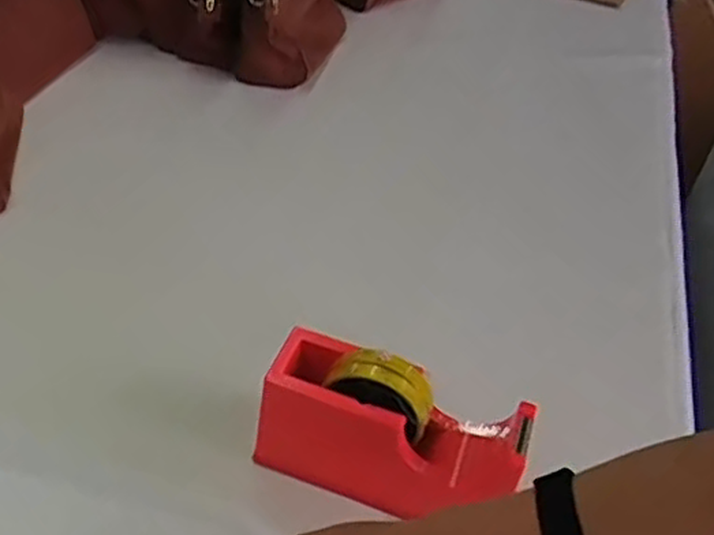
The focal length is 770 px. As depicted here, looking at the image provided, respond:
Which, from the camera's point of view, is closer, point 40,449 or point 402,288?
point 40,449

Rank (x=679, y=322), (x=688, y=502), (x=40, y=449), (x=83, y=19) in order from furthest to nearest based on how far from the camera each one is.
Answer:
(x=83, y=19), (x=679, y=322), (x=40, y=449), (x=688, y=502)

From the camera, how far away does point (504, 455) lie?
558mm

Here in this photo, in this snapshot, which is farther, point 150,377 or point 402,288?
point 402,288

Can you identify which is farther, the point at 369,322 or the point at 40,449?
the point at 369,322

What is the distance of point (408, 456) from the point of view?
57.7 cm

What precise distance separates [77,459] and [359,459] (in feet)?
0.824

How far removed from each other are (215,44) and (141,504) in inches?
31.28

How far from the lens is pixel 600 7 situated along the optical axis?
1691mm

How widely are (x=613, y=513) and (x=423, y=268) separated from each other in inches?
33.89

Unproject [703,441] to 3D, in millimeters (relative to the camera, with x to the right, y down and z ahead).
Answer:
(185, 94, 430)

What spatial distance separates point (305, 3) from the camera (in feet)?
4.017

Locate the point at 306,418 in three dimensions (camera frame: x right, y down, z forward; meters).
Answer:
(-0.039, 0.116, 0.584)

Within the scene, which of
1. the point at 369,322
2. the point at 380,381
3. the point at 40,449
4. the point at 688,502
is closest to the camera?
the point at 688,502

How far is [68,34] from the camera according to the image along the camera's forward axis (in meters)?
1.199

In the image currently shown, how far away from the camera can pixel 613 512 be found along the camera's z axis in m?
0.436

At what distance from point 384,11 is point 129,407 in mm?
1165

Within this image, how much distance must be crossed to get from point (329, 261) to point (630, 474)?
962 millimetres

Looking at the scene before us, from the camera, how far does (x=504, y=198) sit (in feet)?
3.842

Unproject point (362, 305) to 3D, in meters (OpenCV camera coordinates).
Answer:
(0.008, 0.068, 1.387)

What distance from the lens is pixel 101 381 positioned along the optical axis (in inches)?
25.95

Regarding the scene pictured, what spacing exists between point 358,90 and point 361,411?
0.807 meters

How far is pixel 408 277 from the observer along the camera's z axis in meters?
1.311
